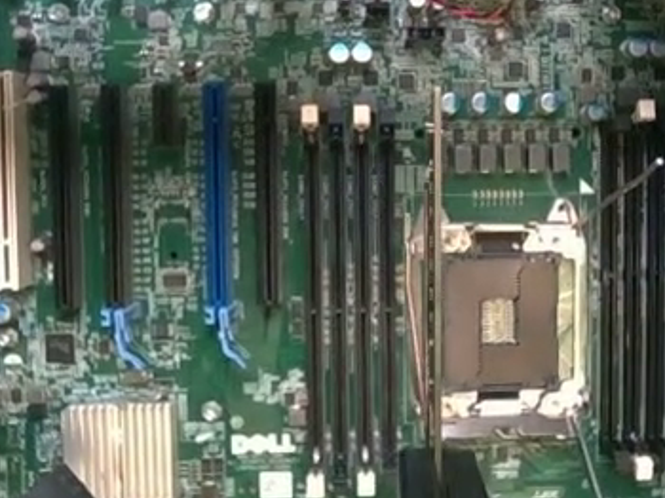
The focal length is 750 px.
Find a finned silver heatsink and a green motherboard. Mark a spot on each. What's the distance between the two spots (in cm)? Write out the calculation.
Finned silver heatsink: pixel (120, 443), depth ≈ 30.8 cm
Green motherboard: pixel (339, 86), depth ≈ 31.5 cm
Difference across the image ≈ 17.4 cm
Depth difference = 31.5 - 30.8 = 0.7 cm
Total distance = √(difference across the image² + depth difference²) = √(17.4² + 0.7²) = 17.4 cm
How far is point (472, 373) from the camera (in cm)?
32.0
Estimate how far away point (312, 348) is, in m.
0.312
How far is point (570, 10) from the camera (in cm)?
31.9
